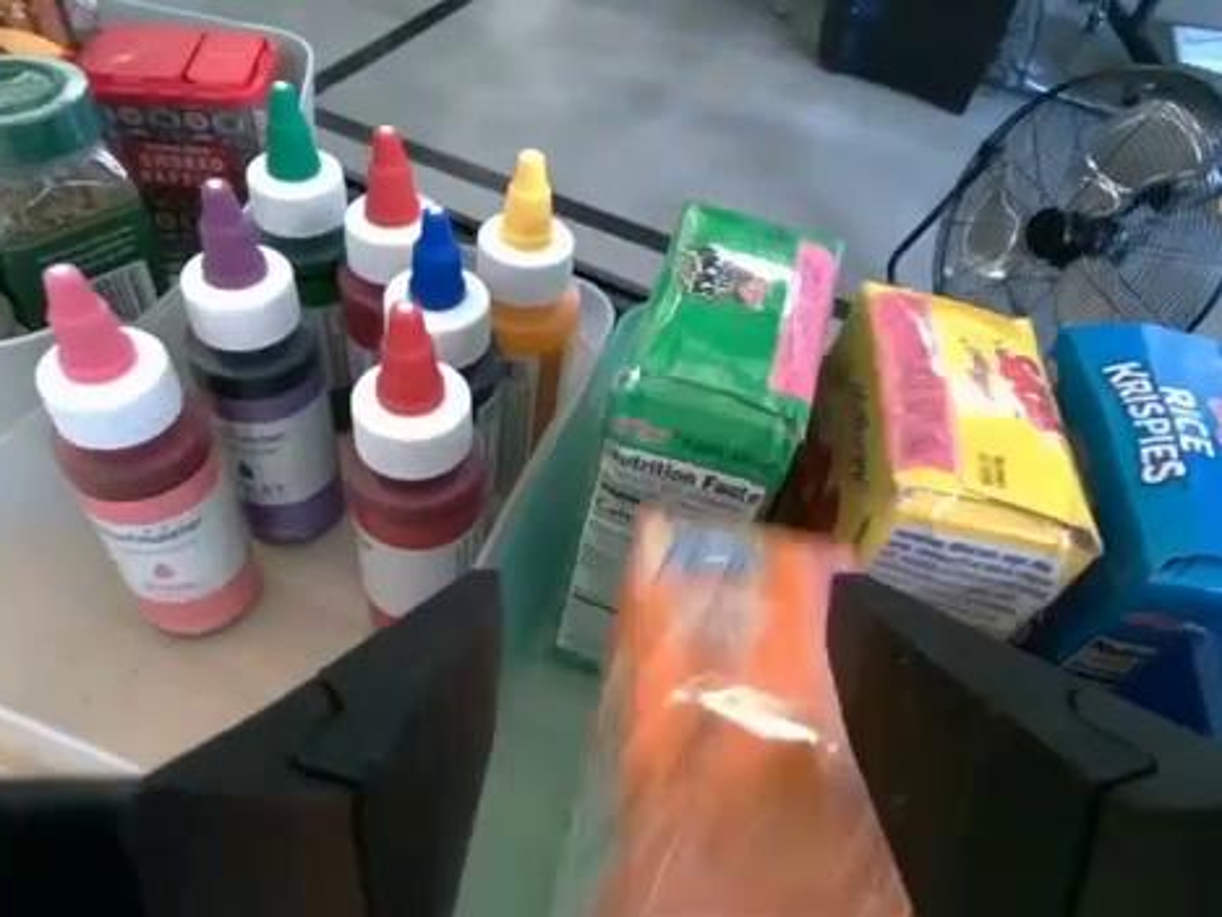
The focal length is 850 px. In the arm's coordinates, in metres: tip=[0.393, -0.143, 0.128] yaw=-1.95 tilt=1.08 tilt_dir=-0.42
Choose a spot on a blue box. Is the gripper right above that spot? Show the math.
Blue box: pixel (1186, 445)
Spot straight below the gripper: (653, 686)
Error right in the picture ~ 0.110 m
Error up in the picture ~ 0.057 m
Picture right, in the arm's axes = (cos(yaw), sin(yaw)) = (cos(-1.95), sin(-1.95)) = (-0.370, -0.929)
Picture up, in the arm's axes = (-sin(yaw), cos(yaw)) = (0.929, -0.370)
Move = error right * picture right + error up * picture up = 0.110 * (-0.370, -0.929) + 0.057 * (0.929, -0.370) = (0.012, -0.123) m
New position = tip + move = (0.393, -0.143) + (0.012, -0.123) = (0.405, -0.266) m
Length of the move = sqrt(0.012**2 + (-0.123)**2) = 0.124 m
Lined up (within 0.02 m)? 0.124 >= 0.02, so no
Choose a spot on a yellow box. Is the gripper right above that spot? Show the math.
Yellow box: pixel (964, 445)
Spot straight below the gripper: (653, 686)
Error right in the picture ~ 0.063 m
Error up in the picture ~ 0.052 m
Picture right, in the arm's axes = (cos(yaw), sin(yaw)) = (cos(-1.95), sin(-1.95)) = (-0.370, -0.929)
Picture up, in the arm's axes = (-sin(yaw), cos(yaw)) = (0.929, -0.370)
Move = error right * picture right + error up * picture up = 0.063 * (-0.370, -0.929) + 0.052 * (0.929, -0.370) = (0.025, -0.078) m
New position = tip + move = (0.393, -0.143) + (0.025, -0.078) = (0.418, -0.221) m
Length of the move = sqrt(0.025**2 + (-0.078)**2) = 0.082 m
Lined up (within 0.02 m)? 0.082 >= 0.02, so no
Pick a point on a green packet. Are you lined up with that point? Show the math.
Green packet: pixel (716, 343)
Spot straight below the gripper: (653, 686)
Error right in the picture ~ 0.016 m
Error up in the picture ~ 0.078 m
Picture right, in the arm's axes = (cos(yaw), sin(yaw)) = (cos(-1.95), sin(-1.95)) = (-0.370, -0.929)
Picture up, in the arm's axes = (-sin(yaw), cos(yaw)) = (0.929, -0.370)
Move = error right * picture right + error up * picture up = 0.016 * (-0.370, -0.929) + 0.078 * (0.929, -0.370) = (0.067, -0.044) m
New position = tip + move = (0.393, -0.143) + (0.067, -0.044) = (0.460, -0.187) m
Length of the move = sqrt(0.067**2 + (-0.044)**2) = 0.080 m
Lined up (within 0.02 m)? 0.080 >= 0.02, so no
